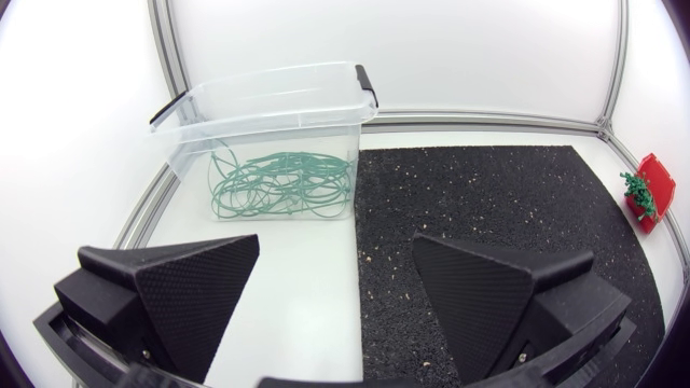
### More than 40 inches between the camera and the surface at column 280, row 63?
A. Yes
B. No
B

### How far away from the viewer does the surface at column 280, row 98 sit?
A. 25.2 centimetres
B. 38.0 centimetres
B

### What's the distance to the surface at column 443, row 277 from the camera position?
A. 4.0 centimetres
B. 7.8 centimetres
B

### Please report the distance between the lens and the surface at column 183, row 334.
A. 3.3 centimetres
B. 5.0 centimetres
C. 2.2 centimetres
B

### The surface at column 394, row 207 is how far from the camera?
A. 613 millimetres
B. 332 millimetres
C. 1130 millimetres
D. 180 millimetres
B

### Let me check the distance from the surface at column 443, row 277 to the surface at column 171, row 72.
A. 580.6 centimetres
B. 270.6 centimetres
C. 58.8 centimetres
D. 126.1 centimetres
C

